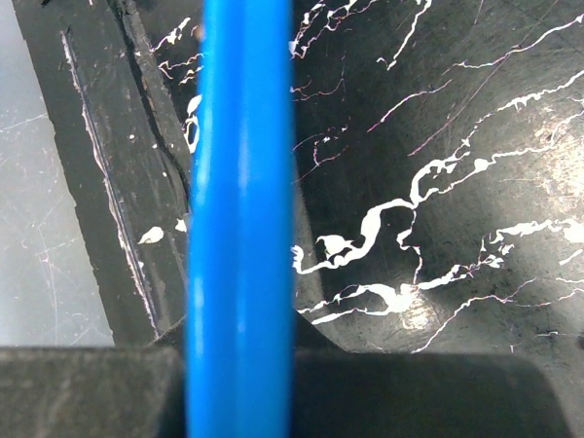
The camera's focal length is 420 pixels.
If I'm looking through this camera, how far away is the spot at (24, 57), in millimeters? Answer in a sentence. The camera sees the spot at (24, 57) at a depth of 432 mm.
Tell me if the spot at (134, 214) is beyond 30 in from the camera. No.
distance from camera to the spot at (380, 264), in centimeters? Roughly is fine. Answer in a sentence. The spot at (380, 264) has a depth from the camera of 27 cm.
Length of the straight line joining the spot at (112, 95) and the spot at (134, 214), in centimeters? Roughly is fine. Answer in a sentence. The spot at (134, 214) lies at a distance from the spot at (112, 95) of about 11 cm.
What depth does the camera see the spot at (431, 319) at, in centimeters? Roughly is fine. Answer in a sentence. The distance from the camera to the spot at (431, 319) is 25 cm.
